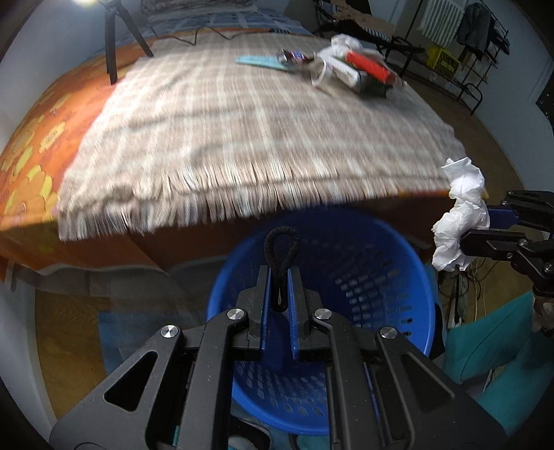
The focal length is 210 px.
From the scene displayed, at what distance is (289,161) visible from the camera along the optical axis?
186mm

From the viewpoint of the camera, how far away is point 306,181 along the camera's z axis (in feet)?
0.583

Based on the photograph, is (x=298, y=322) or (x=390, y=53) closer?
(x=298, y=322)

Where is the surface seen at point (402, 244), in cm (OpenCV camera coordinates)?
(14.8, 3.1, 22.2)

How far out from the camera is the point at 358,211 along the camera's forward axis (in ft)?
0.750

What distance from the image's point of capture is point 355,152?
0.684 feet

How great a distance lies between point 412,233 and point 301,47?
18.12 inches

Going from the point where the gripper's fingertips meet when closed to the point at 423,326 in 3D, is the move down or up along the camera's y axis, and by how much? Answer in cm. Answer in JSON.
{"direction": "down", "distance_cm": 9.3}

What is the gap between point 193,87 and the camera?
0.733 ft

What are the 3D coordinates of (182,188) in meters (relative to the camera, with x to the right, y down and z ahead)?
(-0.075, -0.024, 0.156)

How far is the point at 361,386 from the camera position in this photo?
1.66 inches

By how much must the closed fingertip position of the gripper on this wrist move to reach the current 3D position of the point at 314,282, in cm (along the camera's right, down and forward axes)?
(7.6, 9.5, 28.4)

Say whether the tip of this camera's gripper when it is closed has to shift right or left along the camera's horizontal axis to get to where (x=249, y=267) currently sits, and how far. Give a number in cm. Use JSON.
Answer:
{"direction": "left", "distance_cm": 2.8}

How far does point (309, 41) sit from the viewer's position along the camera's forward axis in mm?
409

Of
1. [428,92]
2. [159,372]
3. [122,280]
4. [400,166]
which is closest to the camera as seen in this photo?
[159,372]

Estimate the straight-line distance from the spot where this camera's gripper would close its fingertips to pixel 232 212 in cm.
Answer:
6.0

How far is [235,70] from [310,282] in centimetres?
40.9

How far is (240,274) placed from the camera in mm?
197

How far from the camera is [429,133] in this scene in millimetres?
278

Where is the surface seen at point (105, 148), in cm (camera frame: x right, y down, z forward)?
(-18.3, -7.4, 16.2)

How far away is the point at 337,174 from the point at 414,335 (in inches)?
8.47

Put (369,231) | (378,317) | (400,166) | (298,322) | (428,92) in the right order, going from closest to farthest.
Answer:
(298,322)
(400,166)
(369,231)
(378,317)
(428,92)

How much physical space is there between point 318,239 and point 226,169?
0.518 ft

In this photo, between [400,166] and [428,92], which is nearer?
[400,166]

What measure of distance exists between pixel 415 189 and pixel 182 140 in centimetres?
25.3

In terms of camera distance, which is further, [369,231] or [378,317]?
[378,317]

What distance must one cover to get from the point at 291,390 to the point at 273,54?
1.813 ft
